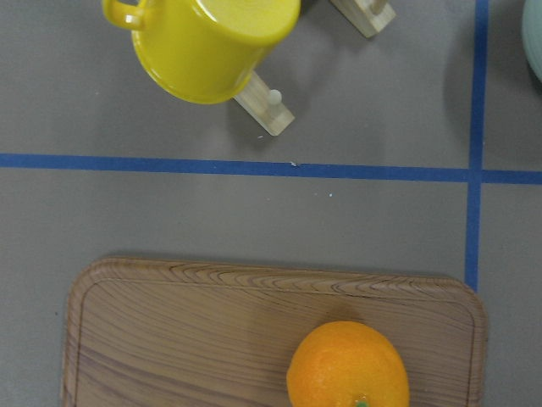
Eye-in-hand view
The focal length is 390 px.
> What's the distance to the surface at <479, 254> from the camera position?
around 294 millimeters
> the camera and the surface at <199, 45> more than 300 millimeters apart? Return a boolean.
false
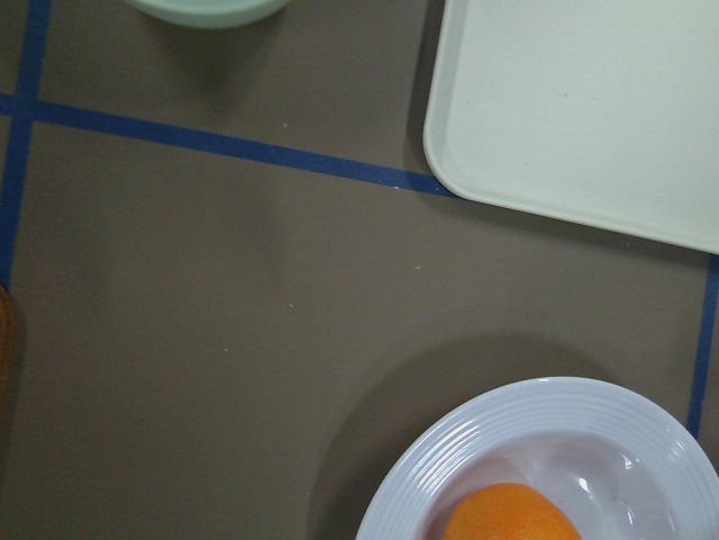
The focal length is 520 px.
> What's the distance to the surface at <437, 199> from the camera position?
around 292 millimeters
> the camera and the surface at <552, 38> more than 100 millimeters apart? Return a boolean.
true
